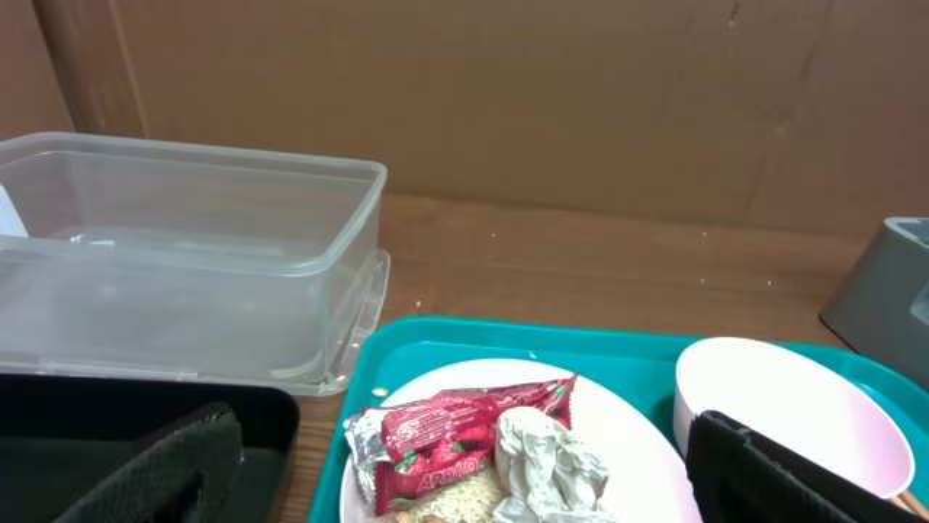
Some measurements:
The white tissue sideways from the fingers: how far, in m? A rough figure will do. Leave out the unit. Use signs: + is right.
+0.04
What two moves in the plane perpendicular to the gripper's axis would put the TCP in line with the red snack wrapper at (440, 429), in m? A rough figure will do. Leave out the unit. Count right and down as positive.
-0.01, +0.11
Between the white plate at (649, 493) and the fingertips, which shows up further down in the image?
the white plate at (649, 493)
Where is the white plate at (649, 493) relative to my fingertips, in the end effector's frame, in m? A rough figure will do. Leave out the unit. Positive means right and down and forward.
+0.10, +0.16, +0.11
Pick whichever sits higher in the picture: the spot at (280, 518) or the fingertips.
the fingertips
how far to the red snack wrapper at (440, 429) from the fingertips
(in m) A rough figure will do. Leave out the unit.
0.15
